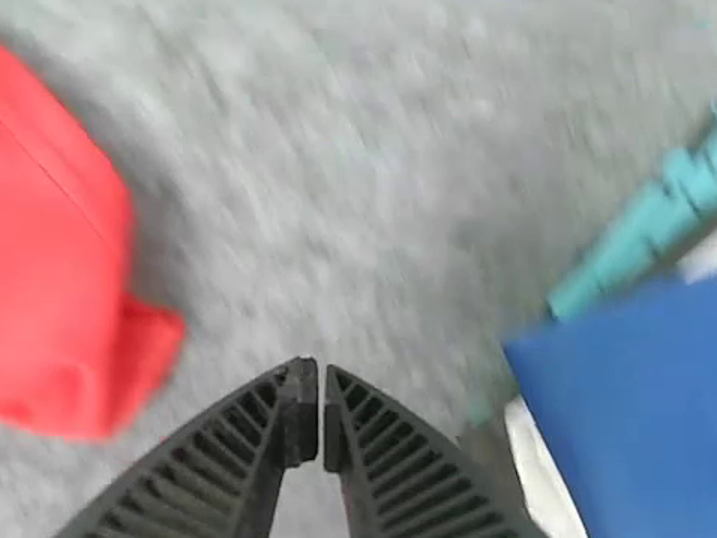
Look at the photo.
How far is the surface at [512, 364] from where the picture was taken in mm? Roughly is fine. -> 194 mm
How far is the blue shirt seen at [681, 418] from where the picture was taken in mm? Roughly is fine. -> 188 mm
How far is the teal garment seen at [666, 201] from where the picture was taken in mm? Roughly is fine. -> 251 mm
How far is the surface at [608, 465] from where the picture was taken in mm? Roughly is fine. -> 181 mm
